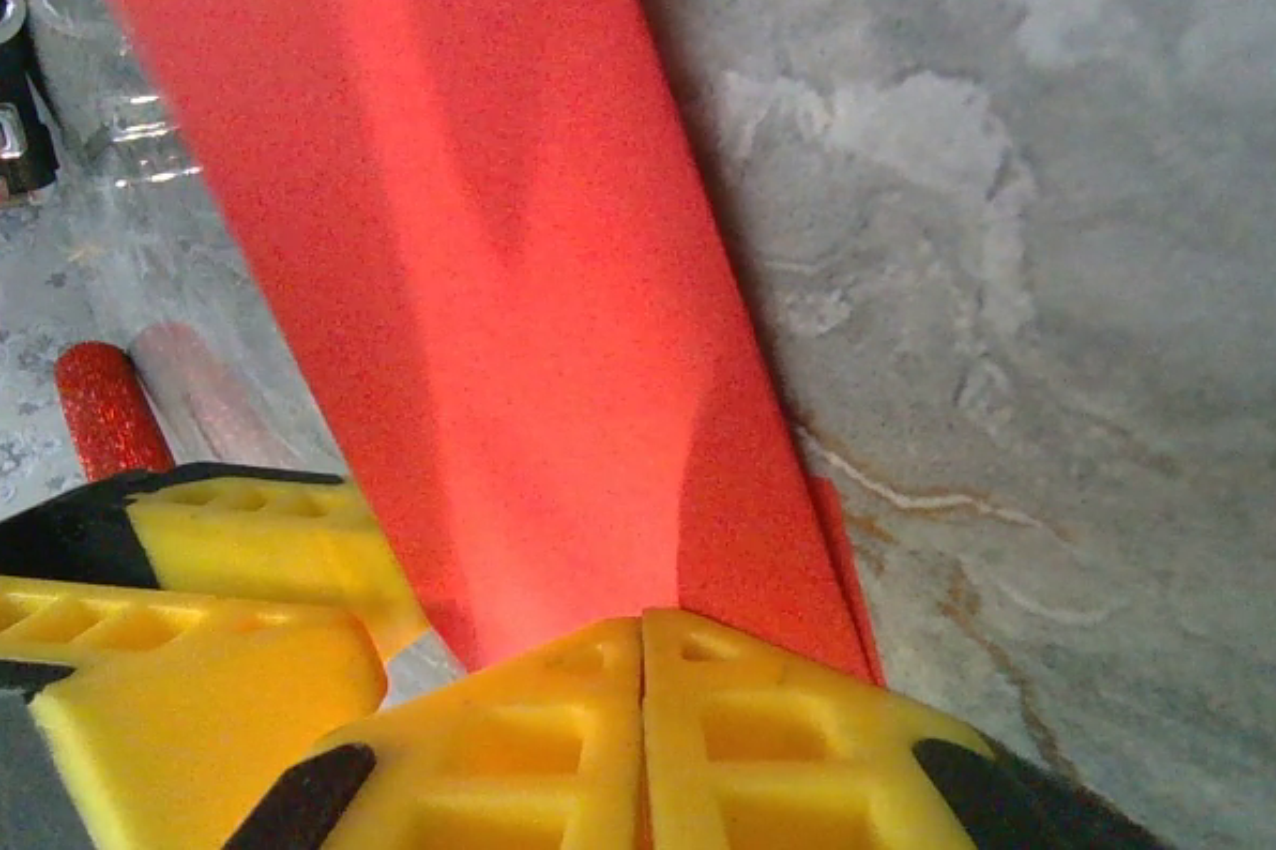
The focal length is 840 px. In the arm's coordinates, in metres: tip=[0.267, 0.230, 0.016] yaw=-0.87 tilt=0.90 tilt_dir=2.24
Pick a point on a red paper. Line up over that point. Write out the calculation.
Red paper: at (386, 20)
Going straight down, the gripper lands at: (673, 638)
Error right in the picture ≈ -0.040 m
Error up in the picture ≈ 0.066 m
Picture right, in the arm's axes = (cos(yaw), sin(yaw)) = (cos(-0.87), sin(-0.87)) = (0.645, -0.764)
Picture up, in the arm's axes = (-sin(yaw), cos(yaw)) = (0.764, 0.645)
Move = error right * picture right + error up * picture up = -0.040 * (0.645, -0.764) + 0.066 * (0.764, 0.645) = (0.025, 0.073) m
Target = tip + move = (0.267, 0.230) + (0.025, 0.073) = (0.292, 0.303) m
Length of the move = sqrt(0.025^2 + 0.073^2) = 0.077 m
Lined up before the move (within 0.02 m)? 0.077 >= 0.02, so no
